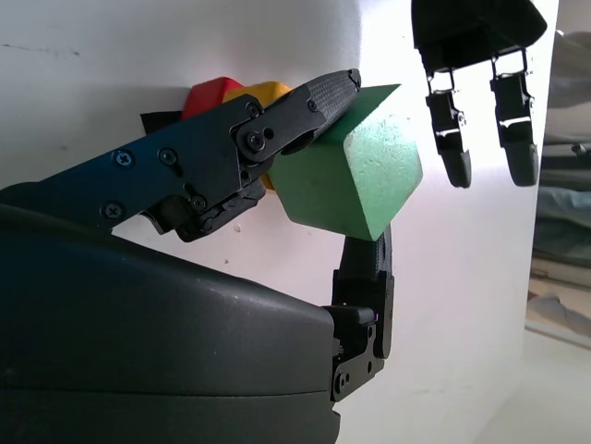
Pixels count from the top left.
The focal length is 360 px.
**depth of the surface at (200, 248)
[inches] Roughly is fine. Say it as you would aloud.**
ten inches

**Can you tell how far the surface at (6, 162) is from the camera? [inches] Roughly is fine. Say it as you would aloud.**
seven inches

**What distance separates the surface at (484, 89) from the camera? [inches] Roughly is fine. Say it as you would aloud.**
nineteen inches

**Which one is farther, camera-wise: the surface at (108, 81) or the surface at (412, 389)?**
the surface at (412, 389)

